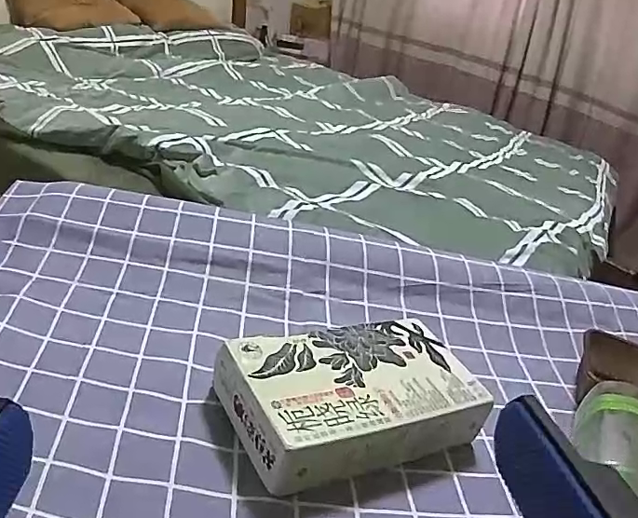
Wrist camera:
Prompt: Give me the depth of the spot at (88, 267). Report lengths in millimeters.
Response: 342 mm, roughly.

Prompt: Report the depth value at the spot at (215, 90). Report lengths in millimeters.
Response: About 1664 mm.

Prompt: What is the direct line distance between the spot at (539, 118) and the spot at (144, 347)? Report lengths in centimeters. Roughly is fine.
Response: Just about 298 cm.

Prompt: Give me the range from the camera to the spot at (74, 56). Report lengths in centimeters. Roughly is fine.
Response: Roughly 166 cm.

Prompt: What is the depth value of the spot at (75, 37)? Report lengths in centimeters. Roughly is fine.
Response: Roughly 175 cm from the viewpoint.

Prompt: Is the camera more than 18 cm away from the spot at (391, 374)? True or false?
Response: True.

